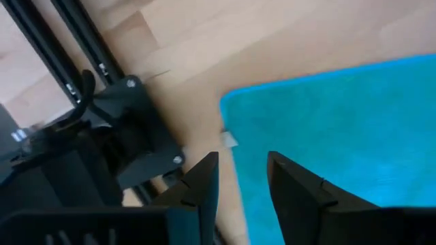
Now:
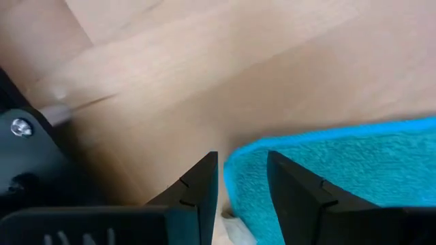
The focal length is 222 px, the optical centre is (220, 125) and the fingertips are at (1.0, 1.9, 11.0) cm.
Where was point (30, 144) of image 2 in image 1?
[133, 91]
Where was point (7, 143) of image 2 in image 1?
[123, 91]
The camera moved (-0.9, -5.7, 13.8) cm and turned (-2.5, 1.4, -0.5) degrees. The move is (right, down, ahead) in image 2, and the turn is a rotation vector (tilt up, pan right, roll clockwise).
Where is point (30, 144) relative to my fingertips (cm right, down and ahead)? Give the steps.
Match in image 1: (133, 91)
Lens distortion: small
Without the rotation = (133, 91) rotated by (2.5, -1.4, 0.5) degrees = (126, 80)
Disparity in x = 126 - 30 = 96 px
Pixels from centre = 126 - 220 = -94 px
Depth = (focal length * move right - pixels from centre * move ahead) / disparity = (222 * (-0.9) - (-94) * 13.8) / 96 = (-199.8 - (-1297.2)) / 96 = 1097.4 / 96 = 11.4 cm
Right of the camera ≈ -9.9 cm
Down from the camera ≈ 1.0 cm
From the fingertips = (right, down, depth) - fingertips = (-9.9, 1.0, 11.4) - (1.0, 1.9, 11.0) = (-10.9, -0.9, 0.4) cm
Between the fingers? no
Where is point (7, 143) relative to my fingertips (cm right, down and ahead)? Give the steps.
Match in image 1: (123, 91)
Lens distortion: small
Without the rotation = (123, 91) rotated by (2.5, -1.4, 0.5) degrees = (116, 80)
Disparity in x = 116 - 7 = 109 px
Pixels from centre = 116 - 220 = -104 px
Depth = (focal length * move right - pixels from centre * move ahead) / disparity = (222 * (-0.9) - (-104) * 13.8) / 109 = (-199.8 - (-1435.2)) / 109 = 1235.4 / 109 = 11.3 cm
Right of the camera ≈ -11.0 cm
Down from the camera ≈ 0.9 cm
From the fingertips = (right, down, depth) - fingertips = (-11.0, 0.9, 11.3) - (1.0, 1.9, 11.0) = (-12.0, -1.0, 0.3) cm
Between the fingers? no
